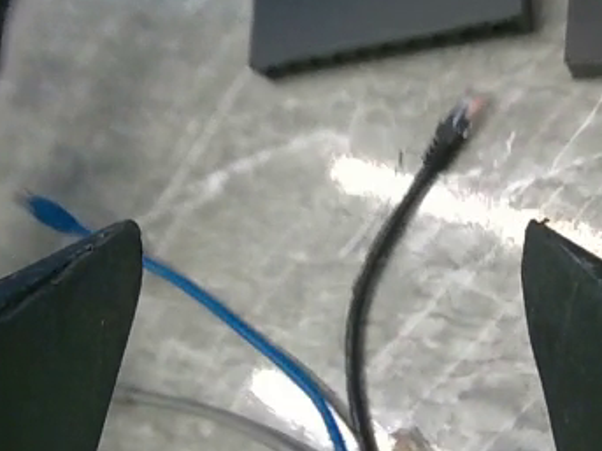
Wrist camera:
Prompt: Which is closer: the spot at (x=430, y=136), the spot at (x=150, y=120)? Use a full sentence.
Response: In the depth comparison of the spot at (x=430, y=136) and the spot at (x=150, y=120), the closer one is the spot at (x=430, y=136).

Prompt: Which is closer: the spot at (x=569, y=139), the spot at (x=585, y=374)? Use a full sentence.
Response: In the depth comparison of the spot at (x=569, y=139) and the spot at (x=585, y=374), the closer one is the spot at (x=585, y=374).

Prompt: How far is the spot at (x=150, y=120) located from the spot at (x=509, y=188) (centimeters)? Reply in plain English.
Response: Straight-line distance, the spot at (x=150, y=120) to the spot at (x=509, y=188): 24.8 centimetres.

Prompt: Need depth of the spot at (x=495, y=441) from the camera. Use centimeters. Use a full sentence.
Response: From where the picture was taken, the spot at (x=495, y=441) is about 31.0 centimetres away.

